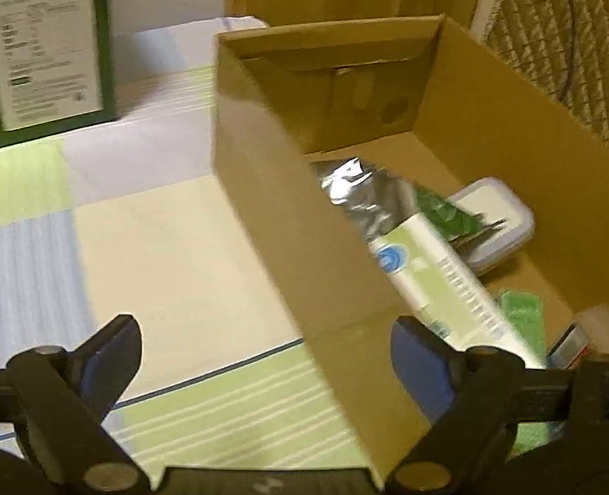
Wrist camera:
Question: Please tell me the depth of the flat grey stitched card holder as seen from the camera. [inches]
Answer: not in this picture

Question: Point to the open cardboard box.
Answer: (273, 183)

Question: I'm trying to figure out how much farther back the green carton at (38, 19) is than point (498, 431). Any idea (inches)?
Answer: 11.2 in

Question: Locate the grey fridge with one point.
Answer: grey fridge not found

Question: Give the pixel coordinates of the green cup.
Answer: green cup not found

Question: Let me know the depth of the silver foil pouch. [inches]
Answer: 14.9 in

